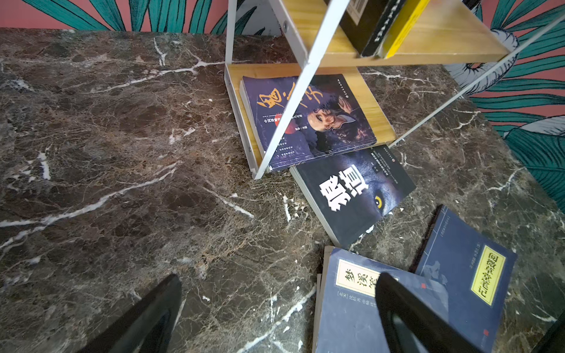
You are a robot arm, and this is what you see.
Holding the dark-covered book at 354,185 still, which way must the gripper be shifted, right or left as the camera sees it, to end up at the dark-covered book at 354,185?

right

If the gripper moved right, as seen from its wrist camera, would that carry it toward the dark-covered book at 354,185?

yes

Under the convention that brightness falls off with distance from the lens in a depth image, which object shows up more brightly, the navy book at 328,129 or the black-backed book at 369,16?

the black-backed book

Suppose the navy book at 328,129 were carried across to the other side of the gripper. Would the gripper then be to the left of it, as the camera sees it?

no

